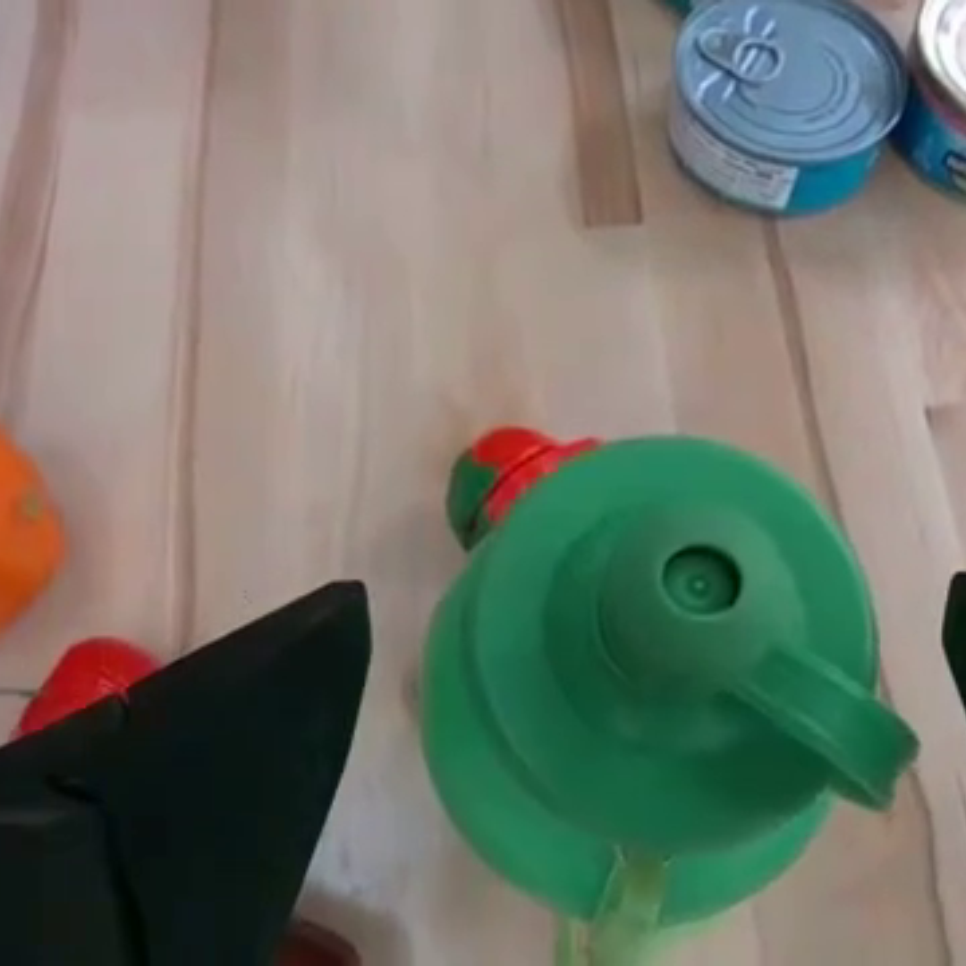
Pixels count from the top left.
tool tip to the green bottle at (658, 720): 2.2 cm.
